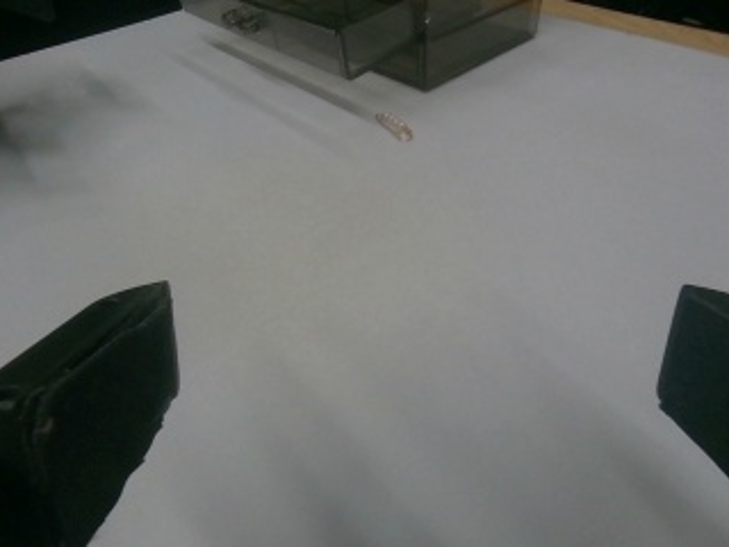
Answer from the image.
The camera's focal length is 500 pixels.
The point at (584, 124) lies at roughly 311 millimetres from the camera.
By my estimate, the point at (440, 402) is 185 millimetres from the camera.
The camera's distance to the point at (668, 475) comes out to 159 millimetres.
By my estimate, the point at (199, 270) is 247 millimetres from the camera.
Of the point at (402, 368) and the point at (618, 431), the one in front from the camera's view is the point at (618, 431).
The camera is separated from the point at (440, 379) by 192 millimetres.
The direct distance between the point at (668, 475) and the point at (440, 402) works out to 77 millimetres.
